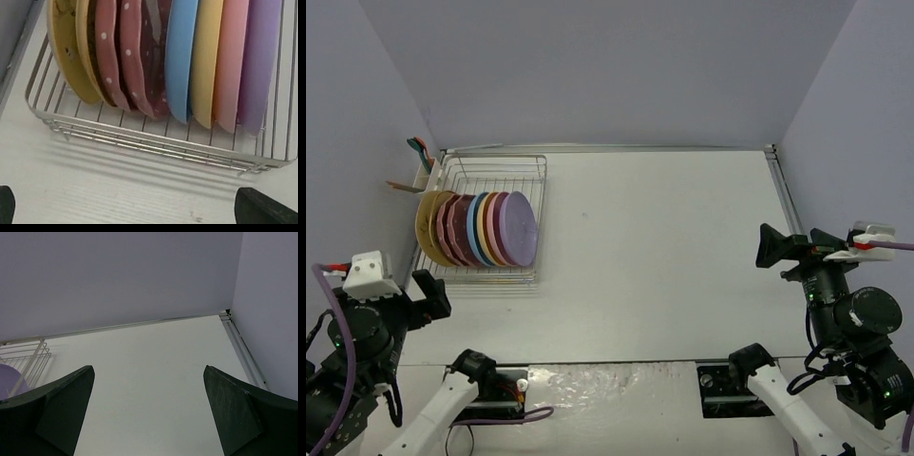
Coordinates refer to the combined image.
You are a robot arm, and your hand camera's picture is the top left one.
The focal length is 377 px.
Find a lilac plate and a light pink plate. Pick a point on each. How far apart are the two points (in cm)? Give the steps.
Lilac plate: at (264, 28), depth ≈ 34.4 cm
Light pink plate: at (231, 43), depth ≈ 34.7 cm
Offset in the image plane ≈ 3.3 cm
Depth offset = 34.7 - 34.4 = 0.3 cm
Distance = sqrt(offset in the image plane^2 + depth offset^2) = sqrt(3.3^2 + 0.3^2) = 3.3 cm
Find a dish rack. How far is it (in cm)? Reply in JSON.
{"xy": [295, 47], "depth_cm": 57.9}
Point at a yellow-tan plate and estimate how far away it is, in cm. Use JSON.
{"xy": [209, 37], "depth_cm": 34.8}
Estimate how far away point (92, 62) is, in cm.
38.4
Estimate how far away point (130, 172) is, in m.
0.492
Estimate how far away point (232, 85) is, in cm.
36.3
